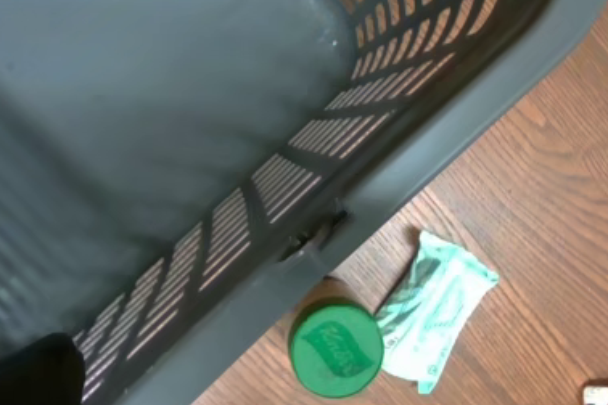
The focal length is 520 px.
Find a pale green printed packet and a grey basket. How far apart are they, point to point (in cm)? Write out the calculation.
Pale green printed packet: pixel (428, 307), depth ≈ 43.0 cm
Grey basket: pixel (174, 73), depth ≈ 40.8 cm
Difference across the image ≈ 27.6 cm
Depth difference = 43.0 - 40.8 = 2.2 cm
Straight-line distance = √(difference across the image² + depth difference²) = √(27.6² + 2.2²) = 27.7 cm
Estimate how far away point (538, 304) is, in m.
0.478
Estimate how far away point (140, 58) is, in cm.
40.2
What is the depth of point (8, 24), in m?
0.384
